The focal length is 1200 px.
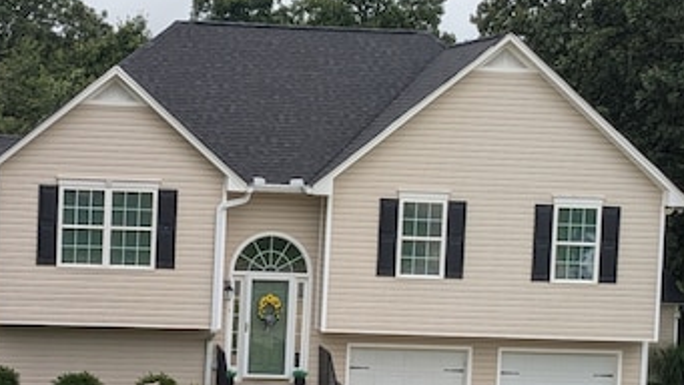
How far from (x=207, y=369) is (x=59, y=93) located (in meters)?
22.2

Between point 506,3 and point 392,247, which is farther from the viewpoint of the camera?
point 506,3

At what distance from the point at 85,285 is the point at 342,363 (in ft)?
17.2

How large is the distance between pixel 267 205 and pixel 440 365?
15.3ft

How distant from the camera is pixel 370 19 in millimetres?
49113

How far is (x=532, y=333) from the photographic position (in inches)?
914

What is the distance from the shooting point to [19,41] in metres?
56.4

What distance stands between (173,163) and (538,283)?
7.33 metres

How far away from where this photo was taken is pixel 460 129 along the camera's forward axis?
23.1 meters

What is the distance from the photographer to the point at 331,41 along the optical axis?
27.6m

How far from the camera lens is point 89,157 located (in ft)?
71.1

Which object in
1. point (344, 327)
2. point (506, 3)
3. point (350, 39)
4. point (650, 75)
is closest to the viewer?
point (344, 327)

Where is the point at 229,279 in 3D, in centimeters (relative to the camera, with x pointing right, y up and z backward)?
(-220, -171, -2336)

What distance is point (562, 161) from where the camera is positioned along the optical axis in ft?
76.3

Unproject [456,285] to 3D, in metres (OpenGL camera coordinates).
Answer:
(2.17, -1.78, -23.00)

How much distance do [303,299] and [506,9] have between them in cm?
1811

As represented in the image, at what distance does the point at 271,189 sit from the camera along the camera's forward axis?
23.0m

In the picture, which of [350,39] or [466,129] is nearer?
[466,129]

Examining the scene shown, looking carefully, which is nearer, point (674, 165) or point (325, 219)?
point (325, 219)

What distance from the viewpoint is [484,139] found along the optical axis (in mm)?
23090

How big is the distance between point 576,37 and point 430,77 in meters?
12.0

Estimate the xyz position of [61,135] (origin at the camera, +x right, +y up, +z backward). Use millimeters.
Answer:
(-5102, 1043, -21604)

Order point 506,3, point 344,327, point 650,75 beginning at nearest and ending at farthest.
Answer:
point 344,327 < point 650,75 < point 506,3
